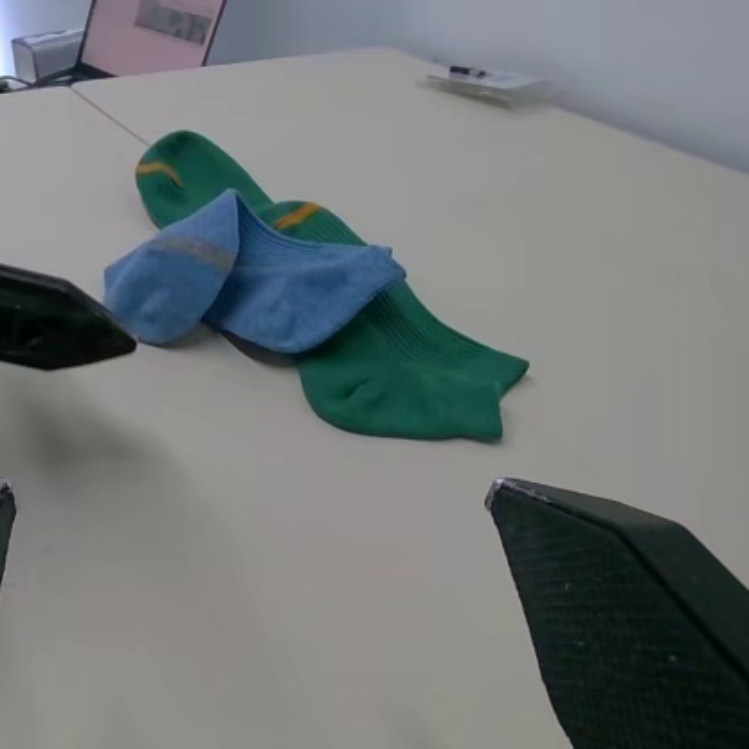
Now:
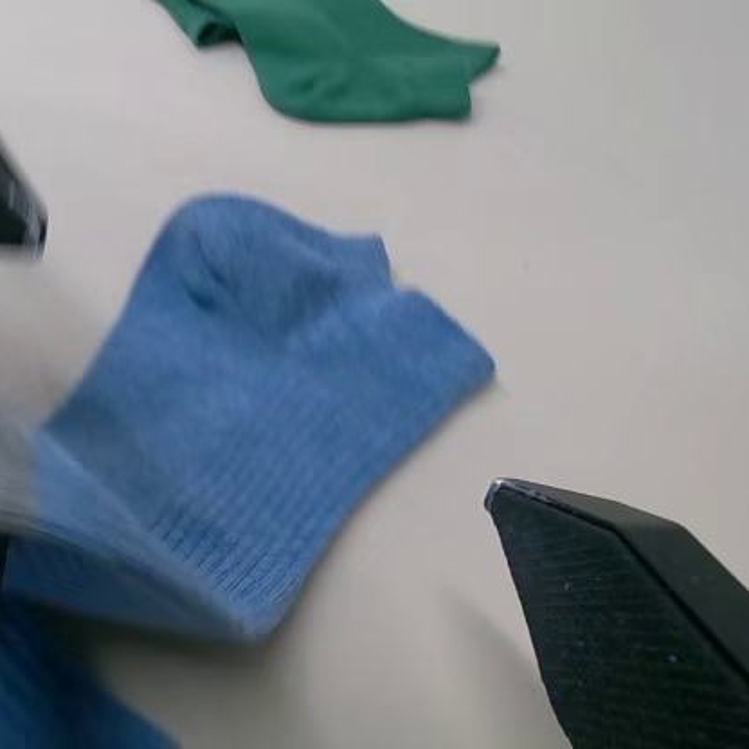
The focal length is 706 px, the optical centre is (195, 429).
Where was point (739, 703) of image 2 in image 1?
on the gripper
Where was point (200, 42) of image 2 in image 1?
[260, 339]
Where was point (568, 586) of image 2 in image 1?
on the gripper
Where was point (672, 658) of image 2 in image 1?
on the gripper
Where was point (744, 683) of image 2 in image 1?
on the gripper
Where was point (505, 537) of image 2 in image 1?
on the gripper
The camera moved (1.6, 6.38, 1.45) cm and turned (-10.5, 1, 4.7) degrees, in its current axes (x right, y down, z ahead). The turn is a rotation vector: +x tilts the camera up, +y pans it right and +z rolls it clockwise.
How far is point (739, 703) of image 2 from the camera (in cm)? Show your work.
Match in image 1: it moves with the camera, so can't triangulate
Depth ≈ 5.6 cm
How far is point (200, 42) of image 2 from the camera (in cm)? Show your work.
Match in image 1: (260, 339)
Lens distortion: small
Without the rotation = (260, 339) rotated by (10.5, -1, -4.7) degrees = (237, 198)
Disparity in y = 198 - 42 = 156 px
Pixels from centre = 198 - 429 = -231 px
Depth = (focal length * move down - pixels from centre * move ahead) / disparity = (706 * 6.38 - (-231) * 1.45) / 156 = (4504.28 - (-334.95)) / 156 = 4839.23 / 156 = 31.0 cm
